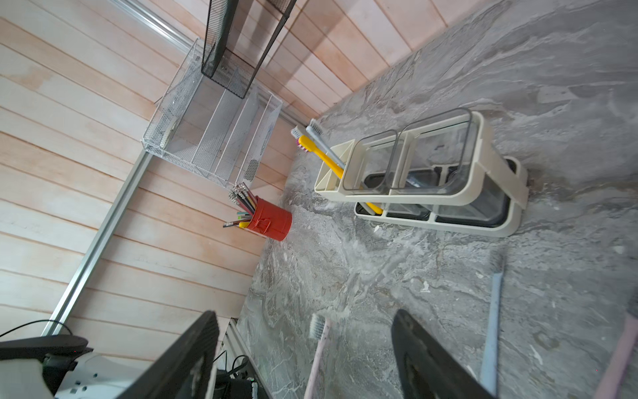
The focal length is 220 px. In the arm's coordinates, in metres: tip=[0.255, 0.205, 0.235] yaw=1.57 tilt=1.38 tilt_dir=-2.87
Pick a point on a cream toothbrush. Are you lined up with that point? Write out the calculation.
Cream toothbrush: at (320, 323)
Going straight down, the gripper lands at: (523, 380)
Error right in the picture ≈ -0.264 m
Error up in the picture ≈ 0.103 m
Picture right, in the arm's axes = (cos(yaw), sin(yaw)) = (cos(1.57), sin(1.57)) = (0.001, 1.000)
Picture up, in the arm's axes = (-sin(yaw), cos(yaw)) = (-1.000, 0.001)
Move = error right × picture right + error up × picture up = -0.264 × (0.001, 1.000) + 0.103 × (-1.000, 0.001) = (-0.103, -0.264) m
Target = tip + move = (0.255, 0.205) + (-0.103, -0.264) = (0.152, -0.059) m
Length of the move = √((-0.103)² + (-0.264)²) = 0.283 m
Lined up (within 0.02 m)? 0.283 ≥ 0.02, so no
